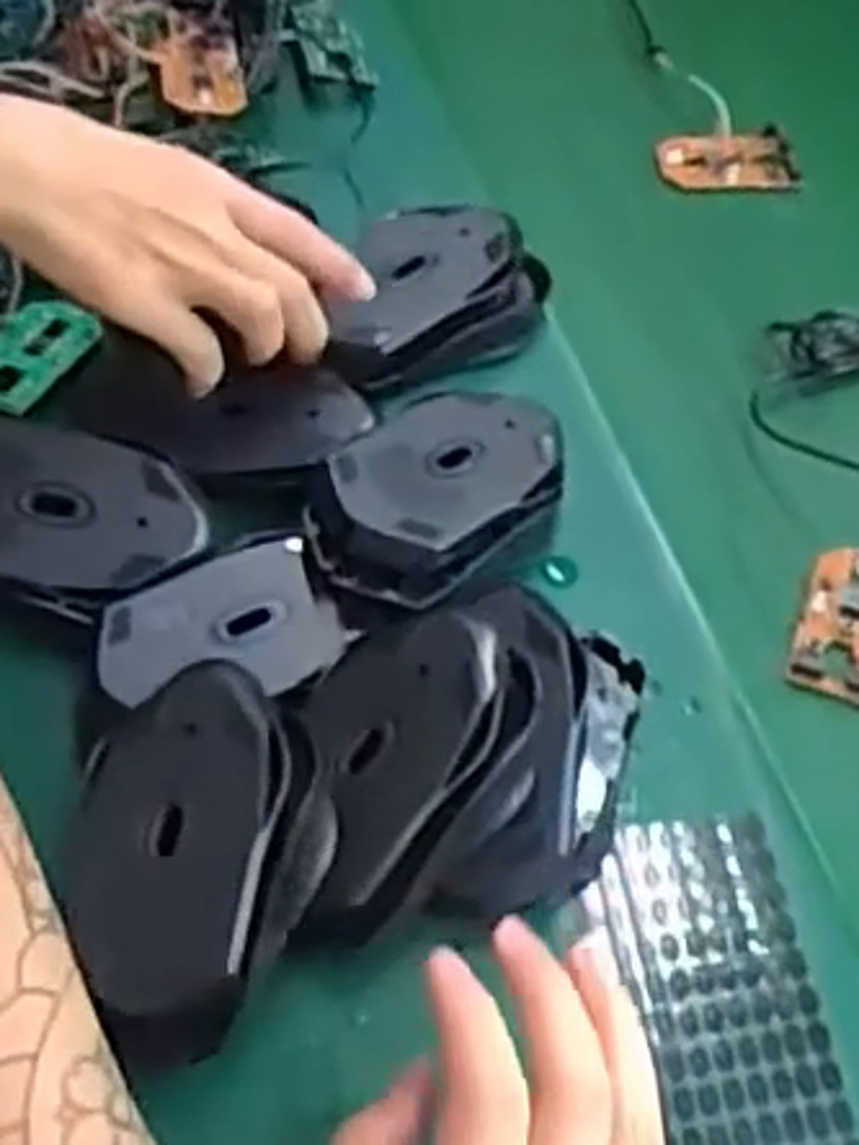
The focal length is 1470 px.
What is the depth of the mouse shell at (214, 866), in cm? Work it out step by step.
Opposite edges: (201, 664), (201, 1058)
Physical size ≈ 12.3 cm
Size in the image = 1058 − 664 = 394 px
Distance = focal length × physical size ÷ size in the image = 1470 × 12.3 ÷ 394 = 45.9 cm
